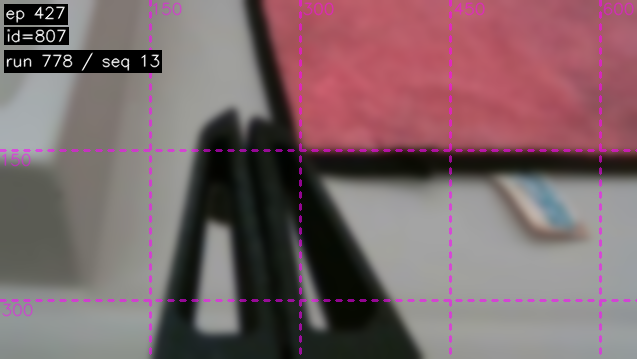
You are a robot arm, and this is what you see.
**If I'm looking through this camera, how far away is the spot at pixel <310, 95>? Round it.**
0.26 m

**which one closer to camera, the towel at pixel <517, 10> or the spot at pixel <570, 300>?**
the spot at pixel <570, 300>

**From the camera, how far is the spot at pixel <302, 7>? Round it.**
0.31 m

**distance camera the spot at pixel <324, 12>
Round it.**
0.31 m

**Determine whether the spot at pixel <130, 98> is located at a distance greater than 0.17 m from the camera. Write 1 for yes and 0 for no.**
1

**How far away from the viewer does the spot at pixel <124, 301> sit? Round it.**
0.19 m

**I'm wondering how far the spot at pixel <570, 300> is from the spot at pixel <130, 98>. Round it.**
0.17 m

